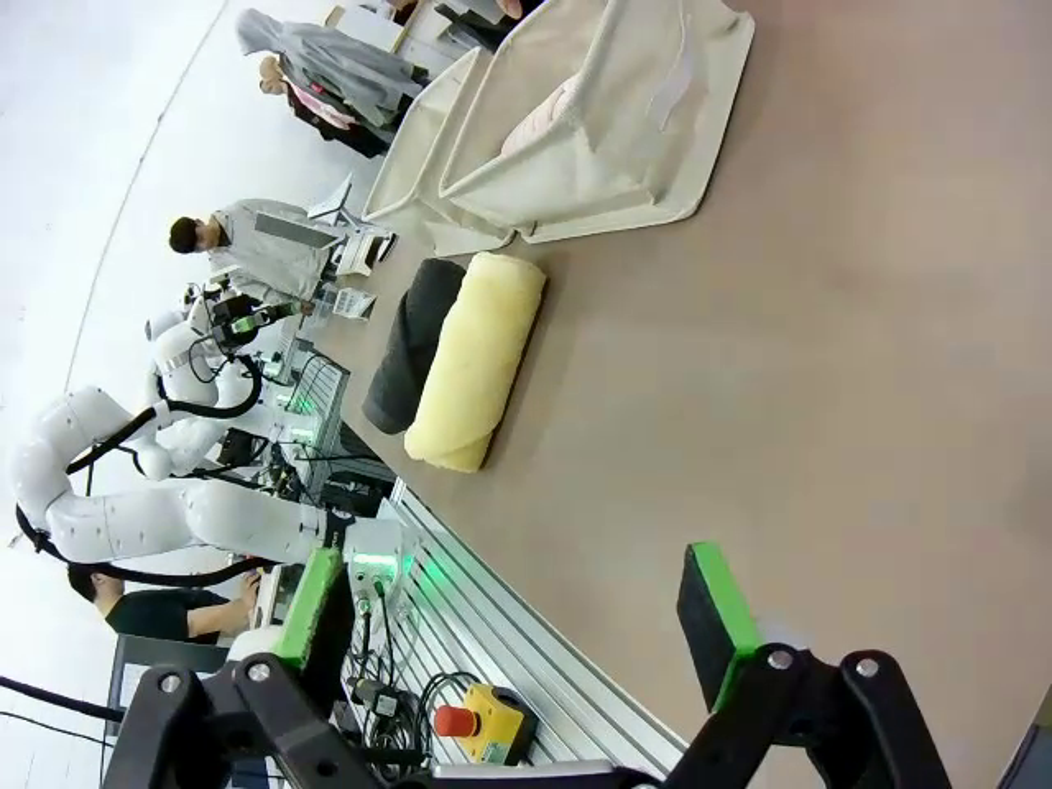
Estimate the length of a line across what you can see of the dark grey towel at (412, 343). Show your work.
Physical size ≈ 22.3 cm
Edge pixels: (381, 431), (443, 260)
Apparent size = √((443 - 381)² + (431 - 260)²) = 182 px
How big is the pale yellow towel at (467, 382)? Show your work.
Physical size ≈ 20.5 cm
Edge pixels: (440, 465), (510, 258)
Apparent size = √((510 - 440)² + (465 - 258)²) = 219 px
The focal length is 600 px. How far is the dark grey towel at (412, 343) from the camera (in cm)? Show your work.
Depth = focal length × physical size / apparent size = 600 × 22.3 / 182 = 73.5 cm
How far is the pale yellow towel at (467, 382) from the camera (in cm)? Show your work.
Depth = focal length × physical size / apparent size = 600 × 20.5 / 219 = 56.2 cm
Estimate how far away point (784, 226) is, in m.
0.342
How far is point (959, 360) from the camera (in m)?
0.227
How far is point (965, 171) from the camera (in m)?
0.236
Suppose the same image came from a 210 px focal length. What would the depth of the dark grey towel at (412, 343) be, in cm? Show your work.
Depth = focal length × physical size / apparent size = 210 × 22.3 / 182 = 25.7 cm
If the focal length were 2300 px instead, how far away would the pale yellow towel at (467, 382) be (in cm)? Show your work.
Depth = focal length × physical size / apparent size = 2300 × 20.5 / 219 = 215.3 cm
